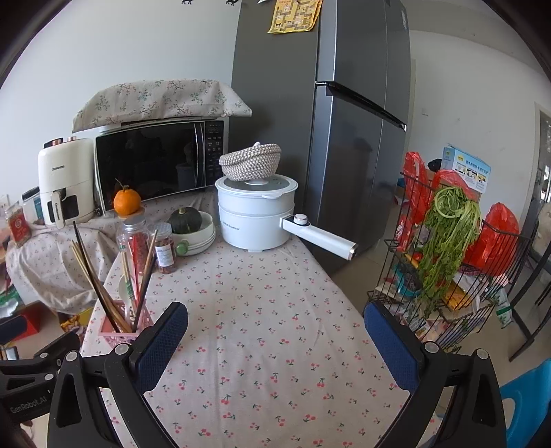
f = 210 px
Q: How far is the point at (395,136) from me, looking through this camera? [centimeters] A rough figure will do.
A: Estimated at 90cm.
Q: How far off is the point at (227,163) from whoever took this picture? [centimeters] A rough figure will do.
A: Roughly 53cm from the viewpoint.
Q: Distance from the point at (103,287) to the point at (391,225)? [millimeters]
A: Approximately 1872mm.
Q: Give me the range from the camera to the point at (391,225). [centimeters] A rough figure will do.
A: The camera is 163cm from the point at (391,225).
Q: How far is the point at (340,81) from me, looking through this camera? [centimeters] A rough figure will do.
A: The camera is 49cm from the point at (340,81).
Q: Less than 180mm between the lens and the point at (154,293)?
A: nope
